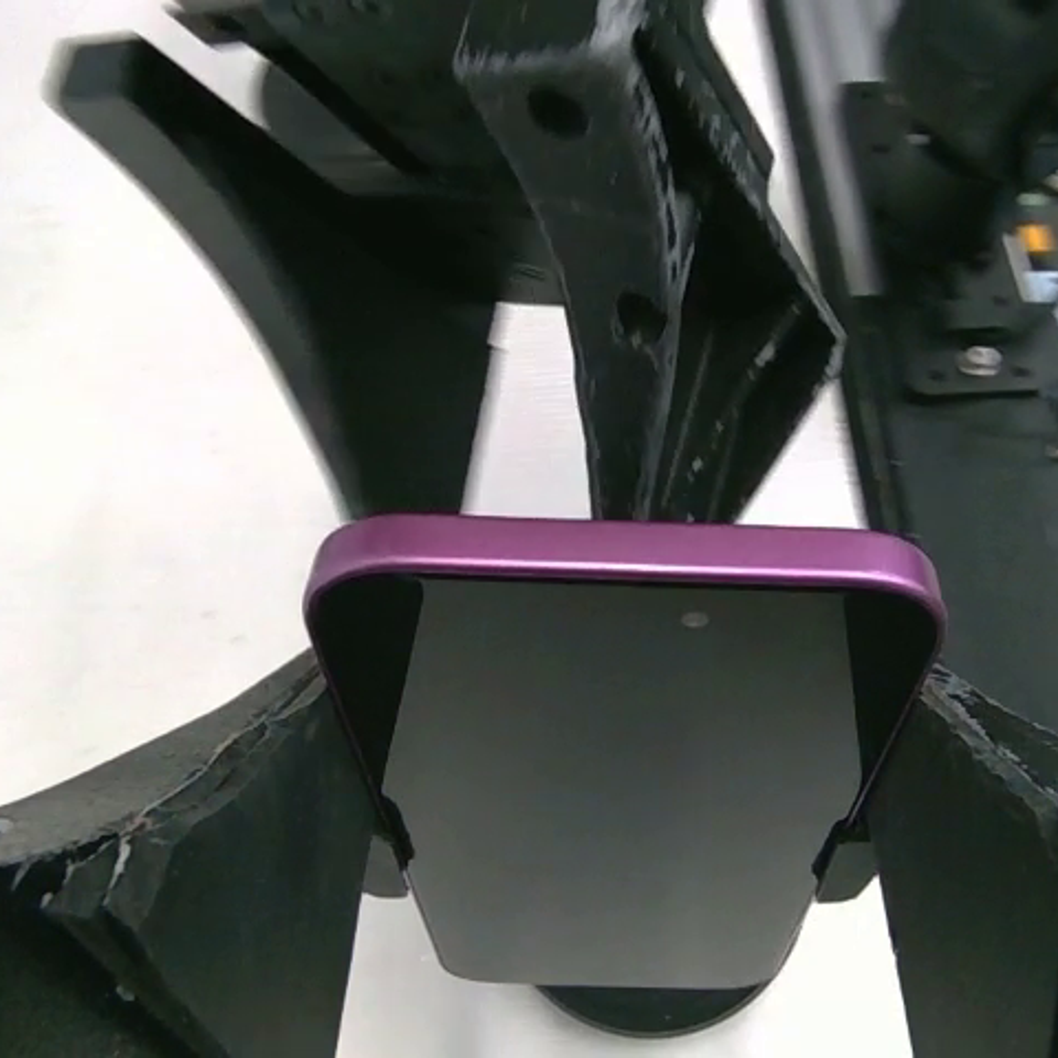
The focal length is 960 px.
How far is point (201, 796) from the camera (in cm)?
8.3
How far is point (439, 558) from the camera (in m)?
0.098
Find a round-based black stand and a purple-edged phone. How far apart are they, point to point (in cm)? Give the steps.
Round-based black stand: at (633, 1012), depth ~ 32.4 cm
Purple-edged phone: at (627, 684), depth ~ 11.1 cm
Gap in the image plane ~ 14.4 cm
Depth gap = 32.4 - 11.1 = 21.3 cm
Distance = sqrt(gap in the image plane**2 + depth gap**2) = sqrt(14.4**2 + 21.3**2) = 25.7 cm
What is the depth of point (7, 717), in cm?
36.3
